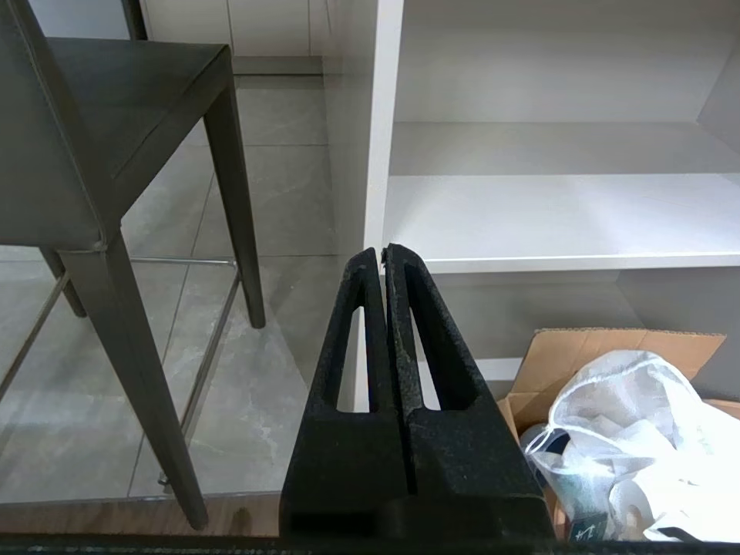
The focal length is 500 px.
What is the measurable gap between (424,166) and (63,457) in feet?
2.462

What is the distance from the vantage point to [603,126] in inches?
30.66

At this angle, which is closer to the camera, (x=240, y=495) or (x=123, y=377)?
(x=123, y=377)

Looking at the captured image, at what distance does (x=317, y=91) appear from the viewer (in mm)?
1998

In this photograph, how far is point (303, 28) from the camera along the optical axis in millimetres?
2012

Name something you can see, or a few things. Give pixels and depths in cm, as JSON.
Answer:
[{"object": "open shelves", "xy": [584, 216], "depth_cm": 58.1}, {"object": "white bag", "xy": [654, 439], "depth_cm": 57.7}]

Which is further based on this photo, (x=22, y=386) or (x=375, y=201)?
(x=22, y=386)

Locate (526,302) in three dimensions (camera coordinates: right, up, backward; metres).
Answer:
(0.303, -0.048, -0.970)

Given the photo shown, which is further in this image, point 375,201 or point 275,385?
point 275,385

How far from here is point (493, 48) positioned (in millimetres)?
709

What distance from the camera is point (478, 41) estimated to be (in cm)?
69.9

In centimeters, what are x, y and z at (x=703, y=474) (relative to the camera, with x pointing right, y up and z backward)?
(36.0, -21.2, -54.4)

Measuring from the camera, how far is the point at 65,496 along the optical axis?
0.753 meters

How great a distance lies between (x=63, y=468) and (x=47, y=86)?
2.338 feet

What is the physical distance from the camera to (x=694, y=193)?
0.634 m

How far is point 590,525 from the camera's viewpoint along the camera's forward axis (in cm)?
54.0

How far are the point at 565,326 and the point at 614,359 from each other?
37.9 centimetres

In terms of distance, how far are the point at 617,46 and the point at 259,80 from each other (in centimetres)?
166.3
